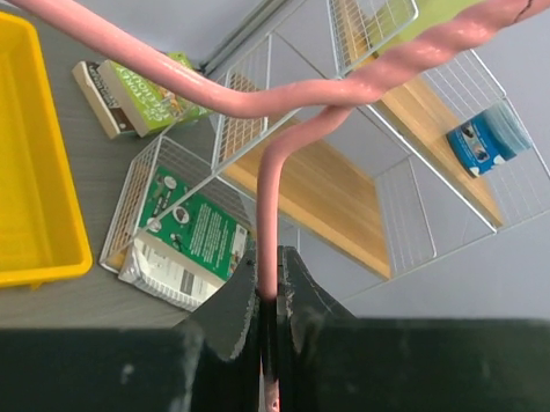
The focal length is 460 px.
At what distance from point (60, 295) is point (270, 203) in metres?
0.516

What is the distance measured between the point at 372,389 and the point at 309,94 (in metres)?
0.077

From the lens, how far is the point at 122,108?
2.399 ft

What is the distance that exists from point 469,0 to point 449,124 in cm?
20.7

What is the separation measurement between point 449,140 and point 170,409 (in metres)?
0.545

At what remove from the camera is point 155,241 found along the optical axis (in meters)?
0.631

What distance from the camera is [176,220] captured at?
67.3 centimetres

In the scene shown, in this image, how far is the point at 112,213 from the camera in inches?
25.72

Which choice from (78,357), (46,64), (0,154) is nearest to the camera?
(78,357)

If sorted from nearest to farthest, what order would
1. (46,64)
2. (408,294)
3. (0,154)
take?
(0,154) < (46,64) < (408,294)

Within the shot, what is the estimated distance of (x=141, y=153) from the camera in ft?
2.348

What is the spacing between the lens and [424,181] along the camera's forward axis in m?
0.711

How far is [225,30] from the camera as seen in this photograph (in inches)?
37.86

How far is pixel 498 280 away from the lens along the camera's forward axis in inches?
27.55

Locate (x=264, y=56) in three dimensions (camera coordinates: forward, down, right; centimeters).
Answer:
(55.5, -18.4, -1.3)

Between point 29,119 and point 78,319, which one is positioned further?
point 29,119

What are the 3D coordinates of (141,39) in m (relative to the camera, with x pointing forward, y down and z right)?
(0.889, -0.326, -0.261)

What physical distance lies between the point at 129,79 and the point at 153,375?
77.2 centimetres

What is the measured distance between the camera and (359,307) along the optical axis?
2.784 ft

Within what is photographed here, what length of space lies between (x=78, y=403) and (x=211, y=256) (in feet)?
2.193

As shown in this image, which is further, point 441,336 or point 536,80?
point 536,80

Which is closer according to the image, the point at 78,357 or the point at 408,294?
the point at 78,357

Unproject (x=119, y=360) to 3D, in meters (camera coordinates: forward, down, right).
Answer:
(0.033, 0.011, -0.011)
